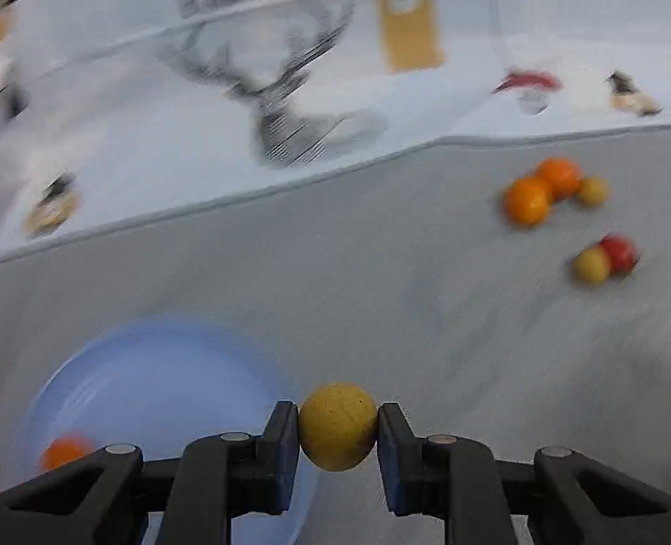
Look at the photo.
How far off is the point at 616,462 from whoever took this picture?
It's roughly 28 cm from the lens.

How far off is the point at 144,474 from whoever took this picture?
Depth: 9 cm.

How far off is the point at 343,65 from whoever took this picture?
I'd say 52 cm.

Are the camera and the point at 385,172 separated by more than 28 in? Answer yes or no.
no

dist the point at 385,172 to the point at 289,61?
My estimate is 18 cm.

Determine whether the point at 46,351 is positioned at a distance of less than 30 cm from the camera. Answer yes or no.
no

